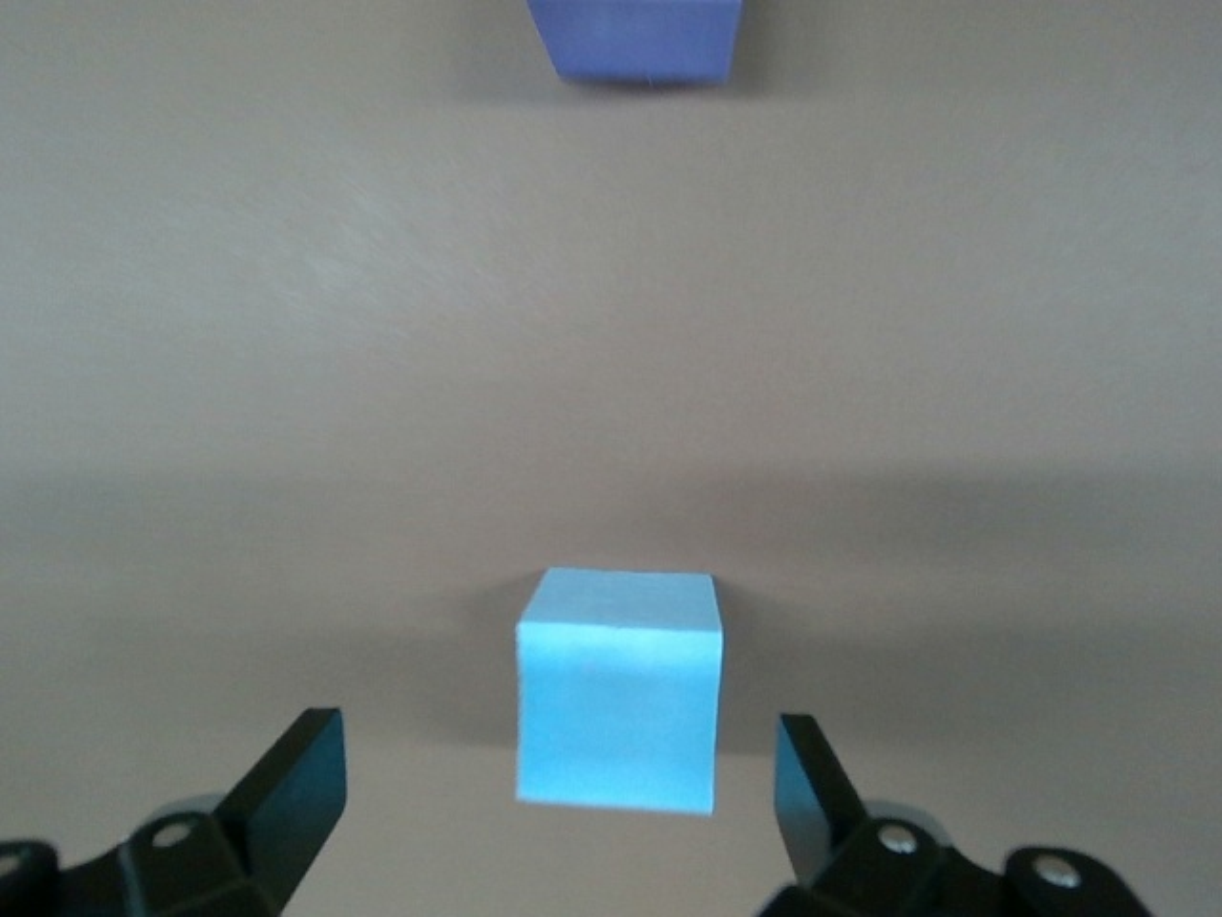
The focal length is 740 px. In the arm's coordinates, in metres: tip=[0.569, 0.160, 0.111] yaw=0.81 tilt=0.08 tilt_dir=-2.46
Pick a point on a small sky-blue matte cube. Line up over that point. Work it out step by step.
Small sky-blue matte cube: at (621, 690)
Where the gripper would land: (590, 649)
Offset right in the picture ≈ 0.009 m
Offset up in the picture ≈ -0.012 m
Picture right, in the arm's axes = (cos(yaw), sin(yaw)) = (cos(0.81), sin(0.81)) = (0.689, 0.724)
Picture up, in the arm's axes = (-sin(yaw), cos(yaw)) = (-0.724, 0.689)
Move = offset right * picture right + offset up * picture up = 0.009 * (0.689, 0.724) + (-0.012) * (-0.724, 0.689) = (0.015, -0.002) m
Goal = tip + move = (0.569, 0.160) + (0.015, -0.002) = (0.584, 0.158) m
Length of the move = sqrt(0.015^2 + (-0.002)^2) = 0.015 m
Already lined up (within 0.02 m)? 0.015 < 0.02, so yes
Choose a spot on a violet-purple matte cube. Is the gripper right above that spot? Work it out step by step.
Violet-purple matte cube: at (640, 39)
Where the gripper would land: (590, 649)
Offset right in the picture ≈ 0.015 m
Offset up in the picture ≈ 0.177 m
Picture right, in the arm's axes = (cos(yaw), sin(yaw)) = (cos(0.81), sin(0.81)) = (0.689, 0.724)
Picture up, in the arm's axes = (-sin(yaw), cos(yaw)) = (-0.724, 0.689)
Move = offset right * picture right + offset up * picture up = 0.015 * (0.689, 0.724) + 0.177 * (-0.724, 0.689) = (-0.118, 0.133) m
Goal = tip + move = (0.569, 0.160) + (-0.118, 0.133) = (0.451, 0.293) m
Length of the move = sqrt((-0.118)^2 + 0.133^2) = 0.178 m
Lined up (within 0.02 m)? 0.178 >= 0.02, so no
